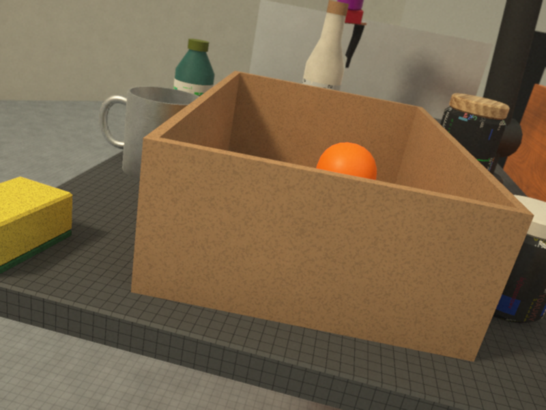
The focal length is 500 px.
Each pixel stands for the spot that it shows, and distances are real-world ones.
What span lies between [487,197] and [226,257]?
0.204 metres

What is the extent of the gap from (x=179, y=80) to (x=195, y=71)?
29mm

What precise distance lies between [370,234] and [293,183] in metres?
0.064

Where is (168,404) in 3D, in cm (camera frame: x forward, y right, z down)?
(113.4, -24.0, 45.5)

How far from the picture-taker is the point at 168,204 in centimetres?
34.2

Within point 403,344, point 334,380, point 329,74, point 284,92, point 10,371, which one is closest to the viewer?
point 334,380

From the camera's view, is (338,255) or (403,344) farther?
(403,344)

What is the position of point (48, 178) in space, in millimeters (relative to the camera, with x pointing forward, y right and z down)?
(2173, -982, -118)

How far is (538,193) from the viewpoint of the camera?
44.35 inches

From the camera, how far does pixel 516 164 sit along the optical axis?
1297 mm

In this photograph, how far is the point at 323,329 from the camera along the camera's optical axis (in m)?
0.368

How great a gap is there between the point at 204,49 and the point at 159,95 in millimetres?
138

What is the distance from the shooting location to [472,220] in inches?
12.87

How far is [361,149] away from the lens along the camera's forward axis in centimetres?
57.3

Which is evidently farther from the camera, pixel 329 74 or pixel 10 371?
pixel 10 371

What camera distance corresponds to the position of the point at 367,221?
13.14 inches

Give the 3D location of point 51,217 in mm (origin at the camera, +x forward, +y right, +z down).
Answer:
(398, -178, 10)

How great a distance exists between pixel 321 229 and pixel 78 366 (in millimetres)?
1055

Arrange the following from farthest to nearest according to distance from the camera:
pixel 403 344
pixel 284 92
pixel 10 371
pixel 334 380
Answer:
pixel 10 371
pixel 284 92
pixel 403 344
pixel 334 380

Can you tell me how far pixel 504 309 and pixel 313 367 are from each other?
0.193 meters

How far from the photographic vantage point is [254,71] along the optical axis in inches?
55.03

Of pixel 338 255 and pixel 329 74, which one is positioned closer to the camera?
pixel 338 255

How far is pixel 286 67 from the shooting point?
1379 mm
